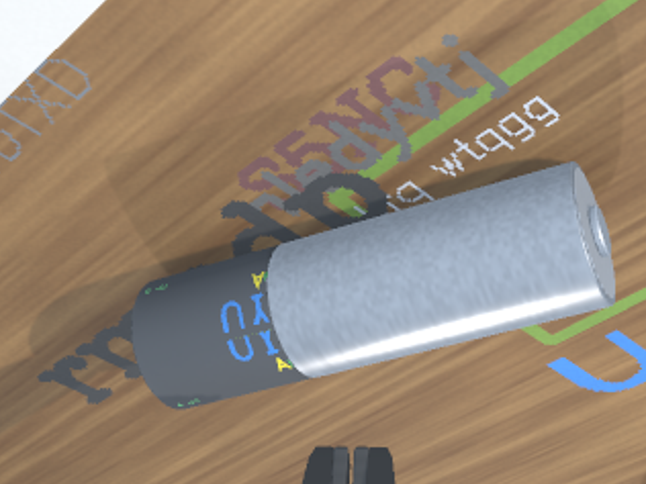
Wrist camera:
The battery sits 2.3 centimeters from the gripper's fingertips.
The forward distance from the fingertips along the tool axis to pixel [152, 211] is 4.0 centimeters.
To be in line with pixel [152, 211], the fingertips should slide 3.3 centimeters to the left.
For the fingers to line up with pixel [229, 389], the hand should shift 2.0 centimeters to the left.
